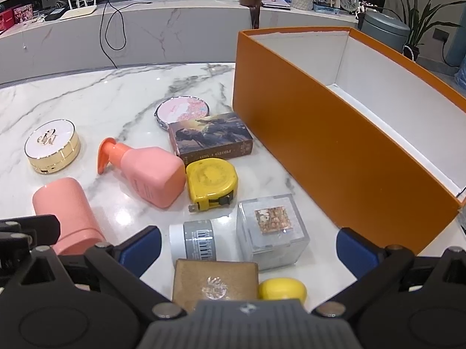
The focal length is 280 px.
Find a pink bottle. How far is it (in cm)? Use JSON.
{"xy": [153, 172], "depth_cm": 24.0}
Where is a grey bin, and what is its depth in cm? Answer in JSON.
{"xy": [387, 29], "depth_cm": 109.3}
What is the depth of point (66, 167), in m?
0.284
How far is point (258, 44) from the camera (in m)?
0.281
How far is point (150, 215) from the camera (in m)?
0.257
